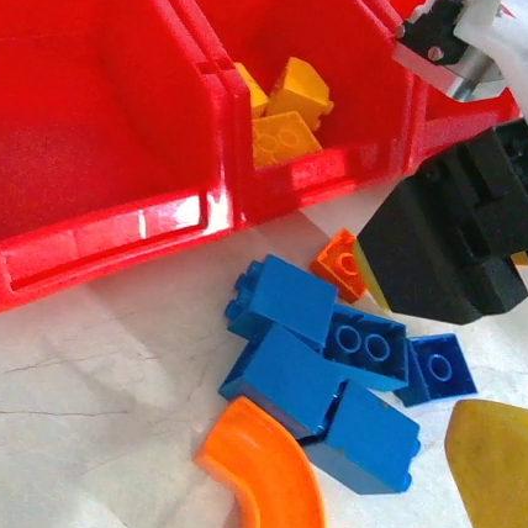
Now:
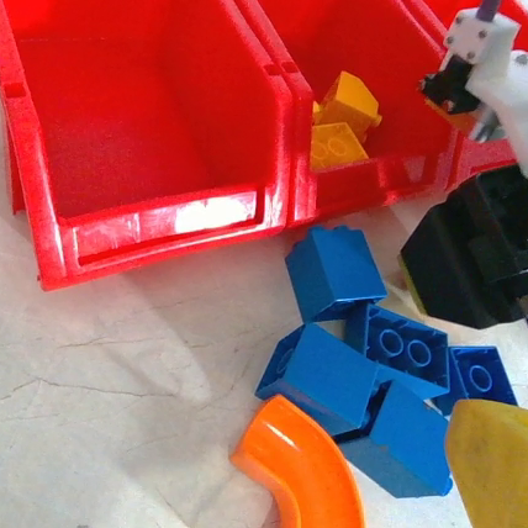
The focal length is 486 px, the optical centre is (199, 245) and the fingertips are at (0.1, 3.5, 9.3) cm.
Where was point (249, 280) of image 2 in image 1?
[204, 284]
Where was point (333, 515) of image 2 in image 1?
[294, 515]
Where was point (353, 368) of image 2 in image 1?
[312, 370]
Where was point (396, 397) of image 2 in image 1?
[353, 397]
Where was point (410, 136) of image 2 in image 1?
[362, 122]
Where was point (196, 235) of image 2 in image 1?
[138, 246]
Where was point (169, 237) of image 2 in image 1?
[109, 251]
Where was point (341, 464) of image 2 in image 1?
[304, 464]
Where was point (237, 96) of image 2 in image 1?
[173, 96]
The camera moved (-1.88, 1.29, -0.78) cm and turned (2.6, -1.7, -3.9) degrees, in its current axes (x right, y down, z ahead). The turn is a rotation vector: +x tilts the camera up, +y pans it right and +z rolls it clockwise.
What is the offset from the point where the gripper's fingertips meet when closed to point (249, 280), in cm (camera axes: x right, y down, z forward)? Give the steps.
Same point in image 1: (204, 284)
Lens distortion: small
With the camera's turn undone = (204, 284) rotated by (-2.6, 1.7, 3.9) degrees = (215, 307)
Parallax in x = 215 - 249 = -34 px
Pixels from centre = 215 - 199 = 16 px
Depth = (focal length · move right - pixels from centre · move ahead) / parallax = (486 · (-1.88) - 16 · (-0.78)) / (-34) = (-913.68 - (-12.48)) / (-34) = -901.2 / (-34) = 26.5 cm
Right of the camera = (x - centre x) · depth / focal length = (249 - 199) · 26.5 / 486 = 2.7 cm
Down from the camera = (y - centre y) · depth / focal length = (280 - 245) · 26.5 / 486 = 1.9 cm
Offset = (right, down, depth) - fingertips = (2.7, 1.9, 26.5) - (0.1, 3.5, 9.3) = (2.6, -1.6, 17.2) cm
Between the fingers? no
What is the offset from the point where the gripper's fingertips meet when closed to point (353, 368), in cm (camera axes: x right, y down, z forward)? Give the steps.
Same point in image 1: (312, 370)
Lens distortion: small
With the camera's turn undone = (312, 370) rotated by (-2.6, 1.7, 3.9) degrees = (319, 403)
Parallax in y = 403 - 368 = 35 px
Pixels from centre = 403 - 245 = 158 px
Depth = (focal length · move down - pixels from centre · move ahead) / parallax = (486 · 1.29 - 158 · (-0.78)) / 35 = (626.94 - (-123.24)) / 35 = 750.18 / 35 = 21.4 cm
Right of the camera = (x - centre x) · depth / focal length = (353 - 199) · 21.4 / 486 = 6.8 cm
Down from the camera = (y - centre y) · depth / focal length = (368 - 245) · 21.4 / 486 = 5.4 cm
Offset = (right, down, depth) - fingertips = (6.8, 5.4, 21.4) - (0.1, 3.5, 9.3) = (6.7, 1.9, 12.1) cm
Between the fingers? no
